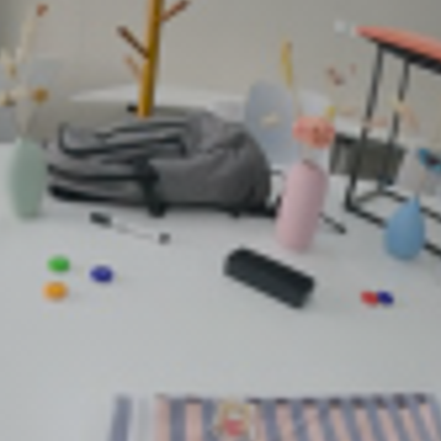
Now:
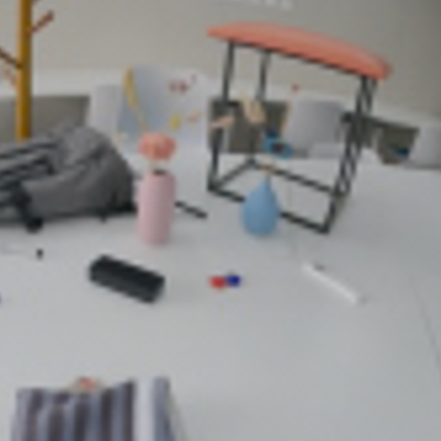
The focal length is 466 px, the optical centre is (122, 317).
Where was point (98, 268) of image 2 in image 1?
[237, 260]
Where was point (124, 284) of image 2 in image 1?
[268, 282]
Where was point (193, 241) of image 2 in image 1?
[335, 254]
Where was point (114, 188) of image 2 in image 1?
[252, 182]
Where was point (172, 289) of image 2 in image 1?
[321, 297]
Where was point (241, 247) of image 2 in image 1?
[385, 267]
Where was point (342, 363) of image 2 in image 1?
out of view
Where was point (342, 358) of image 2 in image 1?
out of view
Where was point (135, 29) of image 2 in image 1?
[255, 53]
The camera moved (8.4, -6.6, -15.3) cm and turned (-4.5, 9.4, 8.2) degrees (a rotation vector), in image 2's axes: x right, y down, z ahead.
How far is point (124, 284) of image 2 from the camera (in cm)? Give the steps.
Match in image 1: (268, 282)
Lens distortion: too large to triangulate
Estimated depth ≈ 79.7 cm
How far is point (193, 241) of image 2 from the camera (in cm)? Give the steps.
Match in image 1: (335, 254)
Lens distortion: too large to triangulate
Estimated depth ≈ 98.4 cm
